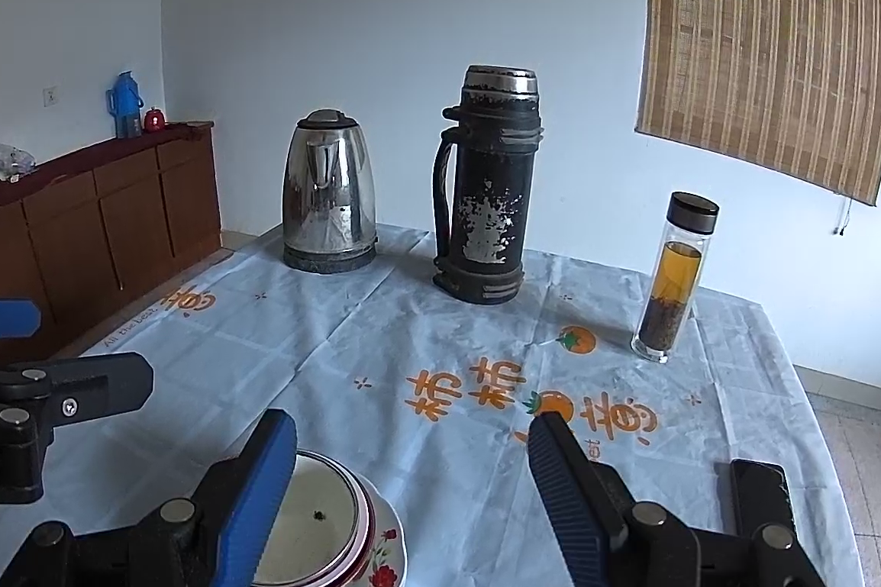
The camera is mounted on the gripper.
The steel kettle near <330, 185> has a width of six inches.
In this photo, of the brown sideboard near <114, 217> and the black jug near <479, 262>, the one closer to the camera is the black jug.
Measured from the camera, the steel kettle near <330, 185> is twenty-seven inches away.
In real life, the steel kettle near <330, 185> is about ten inches long.
